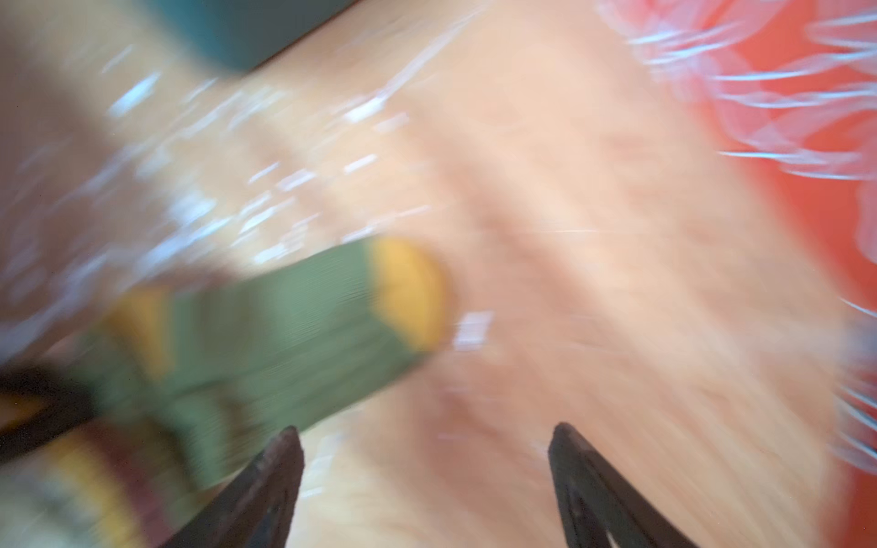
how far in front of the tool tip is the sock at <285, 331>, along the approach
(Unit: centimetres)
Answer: Roughly 8.9 centimetres.
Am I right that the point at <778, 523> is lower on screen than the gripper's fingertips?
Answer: Yes.
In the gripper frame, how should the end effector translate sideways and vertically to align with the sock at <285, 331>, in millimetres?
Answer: Move 85 millimetres left and 30 millimetres down.
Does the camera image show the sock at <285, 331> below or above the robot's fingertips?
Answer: In the camera image, the sock at <285, 331> is above the robot's fingertips.
